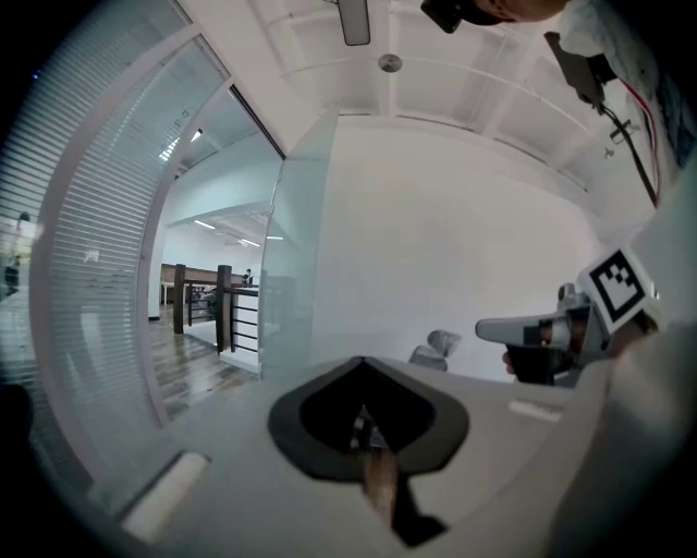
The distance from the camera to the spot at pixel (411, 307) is 1.29 metres.
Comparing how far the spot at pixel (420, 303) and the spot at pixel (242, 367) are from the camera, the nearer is the spot at pixel (420, 303).
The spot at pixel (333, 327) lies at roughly 1.35 metres from the camera.
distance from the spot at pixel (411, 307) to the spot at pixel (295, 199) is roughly 1.27 metres
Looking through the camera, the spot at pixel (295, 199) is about 1.18 metres away.
